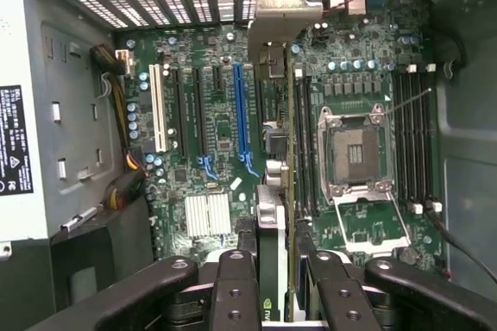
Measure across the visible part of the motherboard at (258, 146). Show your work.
Actual size ~ 30.5 cm
Endpoints: (143, 158), (435, 128)
Size in the image = sqrt((435 - 143)**2 + (158 - 128)**2) = 294 px
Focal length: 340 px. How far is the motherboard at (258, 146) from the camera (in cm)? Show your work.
Depth = focal length * actual size / size in the image = 340 * 30.5 / 294 = 35.3 cm
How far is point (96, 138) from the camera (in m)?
0.285
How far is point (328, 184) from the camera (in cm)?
35.3
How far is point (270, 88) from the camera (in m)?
0.348
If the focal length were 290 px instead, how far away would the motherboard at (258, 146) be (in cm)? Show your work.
Depth = focal length * actual size / size in the image = 290 * 30.5 / 294 = 30.1 cm
